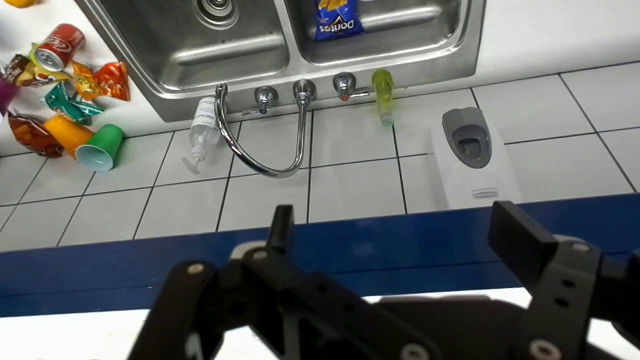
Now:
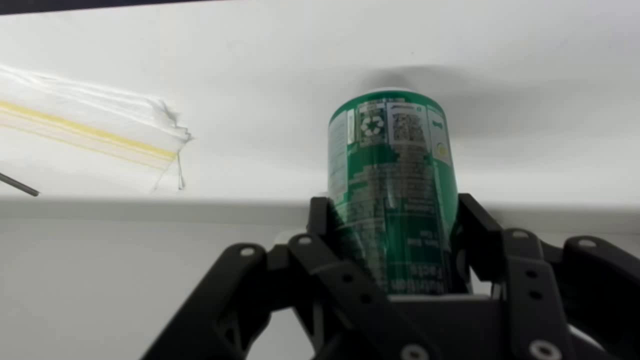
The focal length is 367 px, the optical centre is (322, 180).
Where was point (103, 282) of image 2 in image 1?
out of view
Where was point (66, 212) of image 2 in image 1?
out of view
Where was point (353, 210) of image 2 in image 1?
out of view
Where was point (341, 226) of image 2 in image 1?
moved
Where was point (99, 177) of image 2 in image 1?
out of view
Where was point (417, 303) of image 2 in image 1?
on the gripper
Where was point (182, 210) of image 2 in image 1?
out of view
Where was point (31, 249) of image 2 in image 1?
out of view
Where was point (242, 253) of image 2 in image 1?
on the gripper
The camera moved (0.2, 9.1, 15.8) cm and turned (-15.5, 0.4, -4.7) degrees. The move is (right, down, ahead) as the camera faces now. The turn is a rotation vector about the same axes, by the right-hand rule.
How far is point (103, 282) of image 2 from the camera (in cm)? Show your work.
Match in image 1: out of view, so can't triangulate
Estimated depth: about 46.8 cm
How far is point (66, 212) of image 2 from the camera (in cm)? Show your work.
Match in image 1: out of view, so can't triangulate
Estimated depth: about 50.2 cm
